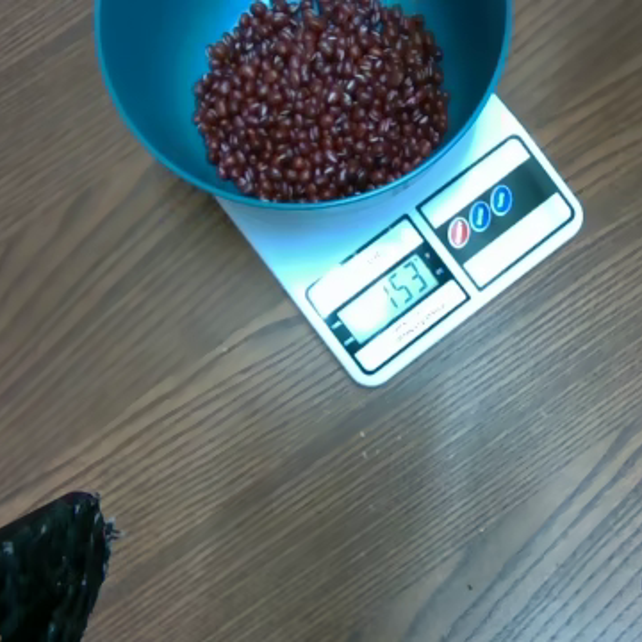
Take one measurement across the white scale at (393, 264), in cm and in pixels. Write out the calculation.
Physical size ≈ 15.1 cm
Edge pixels: (293, 298), (522, 127)
Size in pixels = √((522 - 293)² + (298 - 127)²) = 286 px
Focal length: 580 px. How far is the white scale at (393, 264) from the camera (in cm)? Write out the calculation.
Distance from the camera = focal length × physical size / size in pixels = 580 × 15.1 / 286 = 30.6 cm
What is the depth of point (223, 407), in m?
0.312
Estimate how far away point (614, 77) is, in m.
0.335
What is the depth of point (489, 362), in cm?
31.5
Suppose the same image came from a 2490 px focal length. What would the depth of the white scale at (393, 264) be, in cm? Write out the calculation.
Distance from the camera = focal length × physical size / size in pixels = 2490 × 15.1 / 286 = 131.5 cm
